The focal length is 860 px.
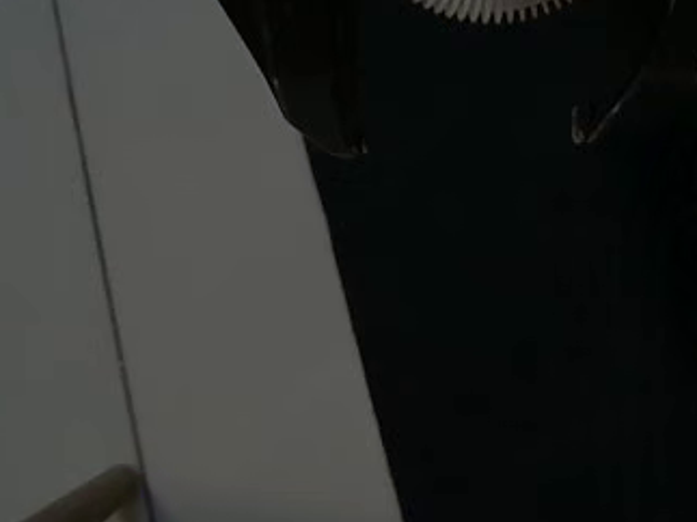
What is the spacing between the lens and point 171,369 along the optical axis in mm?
668

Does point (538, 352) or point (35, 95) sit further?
point (35, 95)

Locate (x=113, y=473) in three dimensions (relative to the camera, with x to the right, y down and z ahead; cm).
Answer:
(-17.3, 15.7, 64.6)

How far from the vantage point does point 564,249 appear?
23.44 inches

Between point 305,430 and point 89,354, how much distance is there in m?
0.189

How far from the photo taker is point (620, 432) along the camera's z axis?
1.867ft

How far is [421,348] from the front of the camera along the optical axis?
0.616 meters

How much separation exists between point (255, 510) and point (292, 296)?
15.7cm

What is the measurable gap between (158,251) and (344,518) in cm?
25.2

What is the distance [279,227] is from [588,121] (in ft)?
1.862

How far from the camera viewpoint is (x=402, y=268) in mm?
629

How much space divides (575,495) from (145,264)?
1.210 ft

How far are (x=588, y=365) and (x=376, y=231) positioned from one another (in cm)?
18.0

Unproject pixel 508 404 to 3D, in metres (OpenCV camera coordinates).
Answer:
(0.111, 0.100, 0.593)

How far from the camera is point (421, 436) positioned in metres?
0.607

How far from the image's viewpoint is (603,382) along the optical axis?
22.68 inches

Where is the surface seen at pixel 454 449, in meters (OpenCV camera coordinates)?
(0.074, 0.132, 0.599)

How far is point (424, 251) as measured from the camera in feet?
2.054

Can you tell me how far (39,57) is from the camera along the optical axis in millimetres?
762

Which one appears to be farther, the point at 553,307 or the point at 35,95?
the point at 35,95

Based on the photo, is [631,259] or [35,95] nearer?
[631,259]
